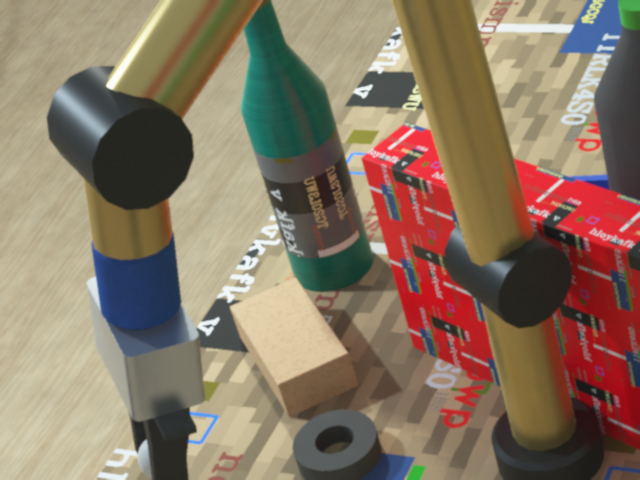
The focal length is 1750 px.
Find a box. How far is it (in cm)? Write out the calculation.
Pixel: (294, 347)
Edge pixels: (259, 367), (328, 325)
Size in the image = sqrt((328 - 259)**2 + (367 - 325)**2) = 81 px
True size ~ 6.9 cm
Depth = focal length * true size / size in the image = 1750 * 6.9 / 81 = 149.1 cm
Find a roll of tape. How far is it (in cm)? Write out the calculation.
Pixel: (332, 434)
Edge pixels: (293, 445), (380, 445)
Size in the image = 380 - 293 = 87 px
True size ~ 7.1 cm
Depth = focal length * true size / size in the image = 1750 * 7.1 / 87 = 142.8 cm
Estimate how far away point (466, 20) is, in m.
1.093
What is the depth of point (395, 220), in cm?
139.2
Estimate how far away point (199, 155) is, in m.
3.002
